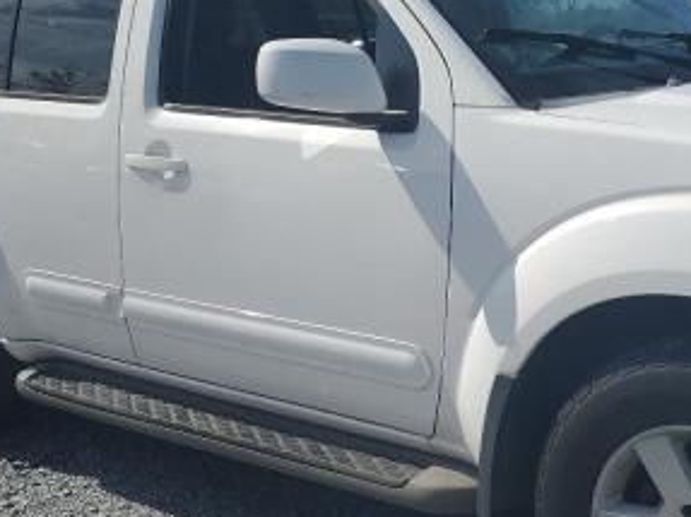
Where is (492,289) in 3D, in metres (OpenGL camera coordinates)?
(0.35, -0.07, -2.98)

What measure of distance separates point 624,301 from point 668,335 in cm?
12

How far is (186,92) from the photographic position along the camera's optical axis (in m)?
3.79

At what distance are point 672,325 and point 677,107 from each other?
1.69 feet

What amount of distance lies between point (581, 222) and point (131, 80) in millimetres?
1637

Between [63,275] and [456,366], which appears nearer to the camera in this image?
[456,366]

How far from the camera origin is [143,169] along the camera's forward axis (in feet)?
12.4

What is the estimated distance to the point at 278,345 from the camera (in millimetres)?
3506

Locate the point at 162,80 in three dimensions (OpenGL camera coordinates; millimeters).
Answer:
(-527, 519, -3835)

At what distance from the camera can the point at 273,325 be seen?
351 centimetres

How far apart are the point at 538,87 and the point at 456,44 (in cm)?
23

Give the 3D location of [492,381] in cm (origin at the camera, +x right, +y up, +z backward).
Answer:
(35, -29, -297)

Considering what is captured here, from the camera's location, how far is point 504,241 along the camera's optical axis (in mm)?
2956

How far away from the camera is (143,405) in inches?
156

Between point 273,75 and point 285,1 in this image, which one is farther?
point 285,1

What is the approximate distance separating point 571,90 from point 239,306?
1114mm

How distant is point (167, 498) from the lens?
432 centimetres

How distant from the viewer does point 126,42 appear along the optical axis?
12.9ft

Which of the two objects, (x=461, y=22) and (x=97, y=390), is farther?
(x=97, y=390)

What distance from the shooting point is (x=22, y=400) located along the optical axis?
4996mm

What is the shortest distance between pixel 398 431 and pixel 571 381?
54cm
